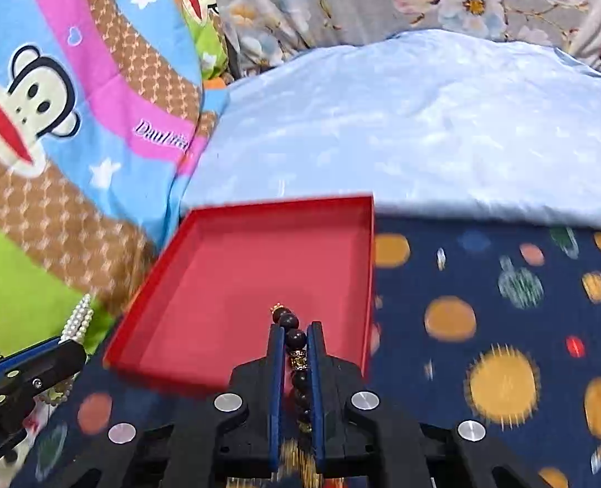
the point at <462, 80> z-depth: 68 cm.
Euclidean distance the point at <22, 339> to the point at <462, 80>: 94 cm.
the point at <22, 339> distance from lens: 28 cm.
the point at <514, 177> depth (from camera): 38 cm.
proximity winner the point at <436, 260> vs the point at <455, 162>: The point at <436, 260>.
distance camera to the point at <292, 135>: 57 cm.
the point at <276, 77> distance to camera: 88 cm.
